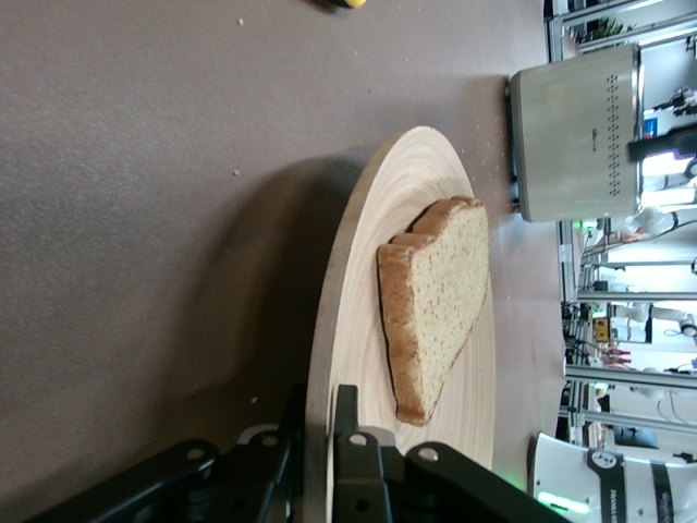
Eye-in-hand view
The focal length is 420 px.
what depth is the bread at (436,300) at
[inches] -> 9.5 in.
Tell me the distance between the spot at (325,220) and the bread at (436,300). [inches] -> 3.0 in.
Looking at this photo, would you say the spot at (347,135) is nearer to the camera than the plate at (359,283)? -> No.
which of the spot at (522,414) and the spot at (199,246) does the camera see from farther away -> The spot at (522,414).
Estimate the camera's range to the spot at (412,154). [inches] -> 9.0 in.
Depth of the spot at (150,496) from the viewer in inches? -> 3.8 in.
